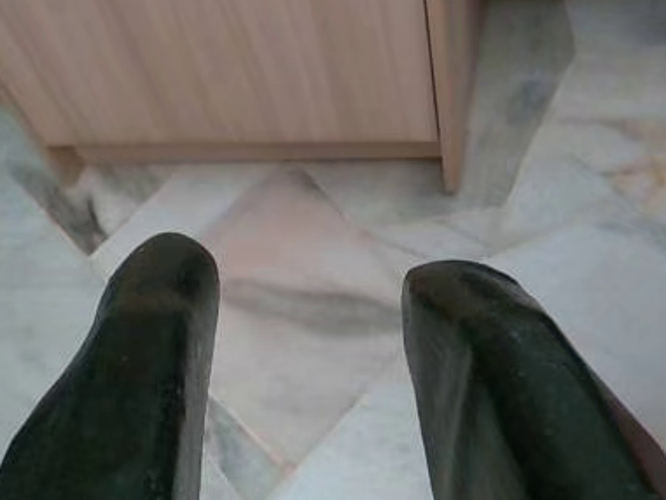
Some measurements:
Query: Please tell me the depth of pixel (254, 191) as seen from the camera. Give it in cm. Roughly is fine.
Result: roughly 94 centimeters
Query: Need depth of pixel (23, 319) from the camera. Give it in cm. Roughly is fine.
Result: roughly 90 centimeters
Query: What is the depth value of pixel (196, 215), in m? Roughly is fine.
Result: roughly 0.94 meters
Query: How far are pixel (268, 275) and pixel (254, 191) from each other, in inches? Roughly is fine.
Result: roughly 6 inches
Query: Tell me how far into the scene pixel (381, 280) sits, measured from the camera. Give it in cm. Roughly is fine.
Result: roughly 83 centimeters
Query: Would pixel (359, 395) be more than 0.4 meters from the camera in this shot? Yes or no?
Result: yes
